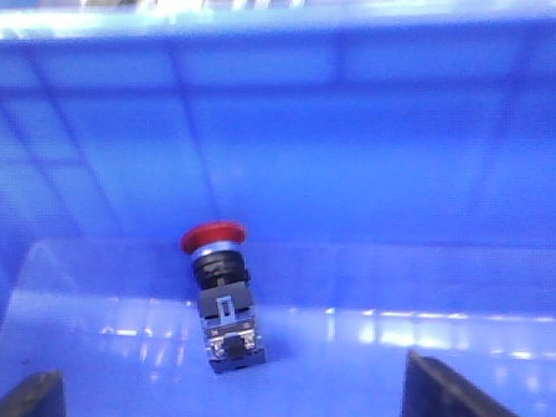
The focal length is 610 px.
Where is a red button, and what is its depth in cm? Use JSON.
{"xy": [209, 232], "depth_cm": 33.8}
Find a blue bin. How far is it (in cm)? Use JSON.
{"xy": [413, 156], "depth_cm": 29.4}
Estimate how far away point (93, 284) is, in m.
0.379
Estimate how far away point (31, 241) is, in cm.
39.3
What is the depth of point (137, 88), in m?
0.277
